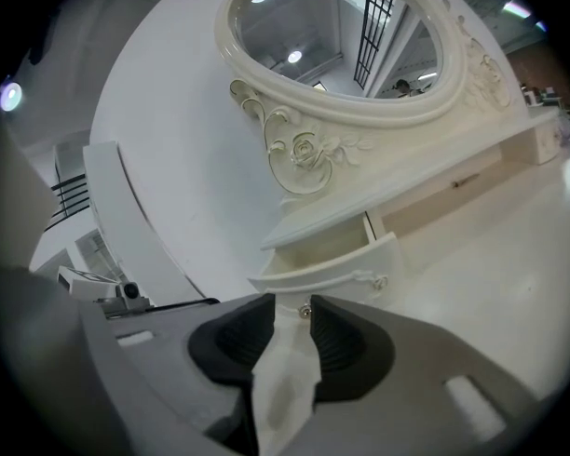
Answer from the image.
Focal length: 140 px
[request] How far is the long drawer seen at (336,278) located from point (380,189), in centimetres?
[reply] 11
[request] How much distance separates the camera from point (231,123), in centimetres?
[reply] 30
[request] Would you say the long drawer seen at (336,278) lies more than 6 cm from where the camera is?
[reply] yes
[request] Hey, which is nearer the camera, point (232,184) or point (364,171)?
[reply] point (364,171)
[request] What's the length of the vector from point (275,219) to point (185,283), in centimetres?
[reply] 77
[request] Which one's further back, point (380,189) or point (275,219)?
[reply] point (275,219)
